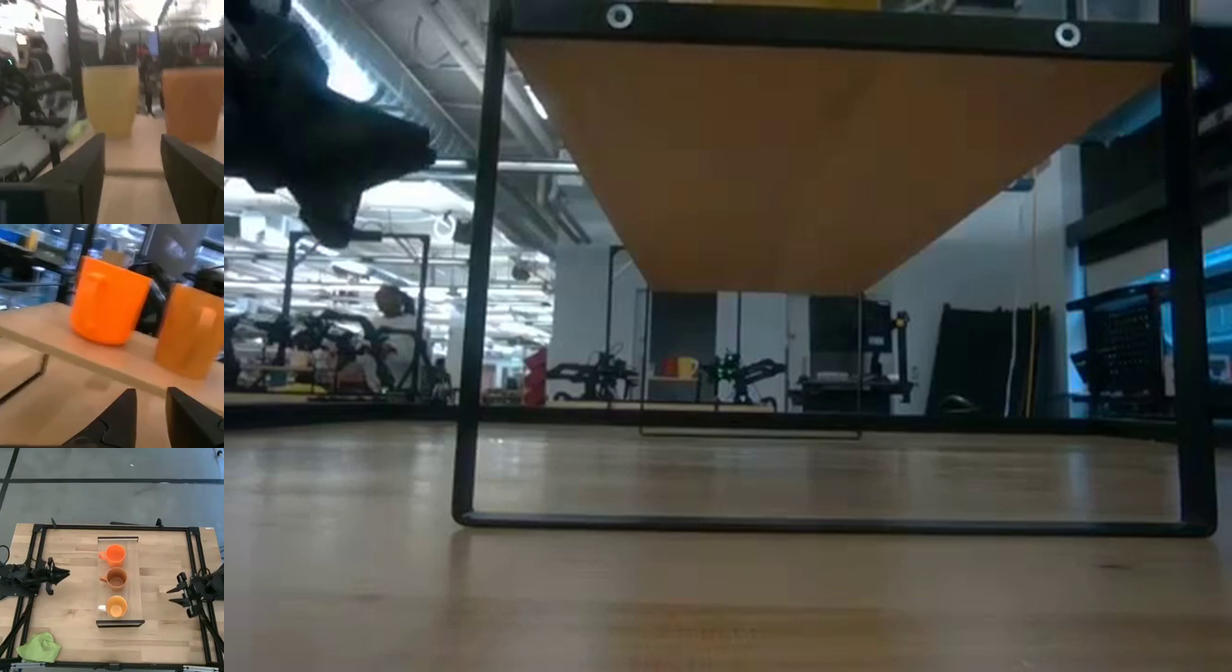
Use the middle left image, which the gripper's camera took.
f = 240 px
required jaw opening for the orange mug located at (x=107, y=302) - 0.08 m
